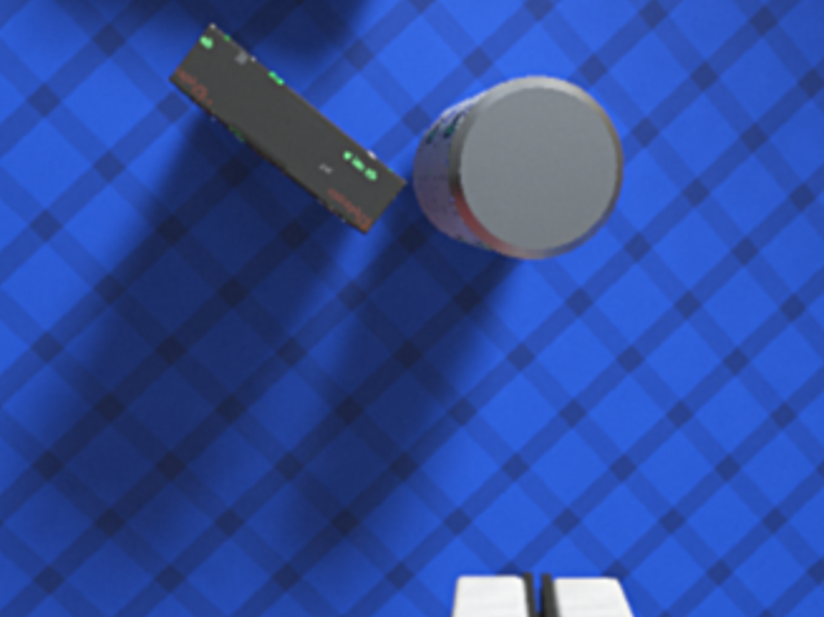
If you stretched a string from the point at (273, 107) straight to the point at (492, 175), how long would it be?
8.1 centimeters
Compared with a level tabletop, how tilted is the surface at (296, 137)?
0°
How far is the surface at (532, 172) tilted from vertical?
90°
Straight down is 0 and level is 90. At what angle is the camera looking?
9°
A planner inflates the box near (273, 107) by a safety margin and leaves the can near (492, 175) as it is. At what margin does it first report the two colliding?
1.6 centimeters
